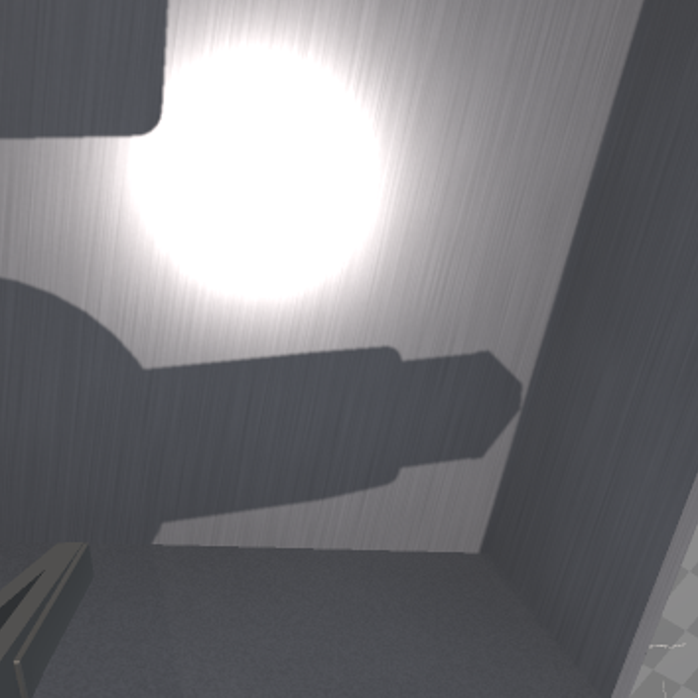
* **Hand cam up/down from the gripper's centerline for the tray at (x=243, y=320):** up
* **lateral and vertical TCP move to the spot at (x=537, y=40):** right by 27mm, up by 72mm
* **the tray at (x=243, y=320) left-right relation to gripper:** left
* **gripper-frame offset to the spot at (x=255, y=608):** left by 26mm, down by 28mm, forward by 21mm
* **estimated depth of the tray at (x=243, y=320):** 122mm
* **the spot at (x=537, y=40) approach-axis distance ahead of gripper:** 57mm
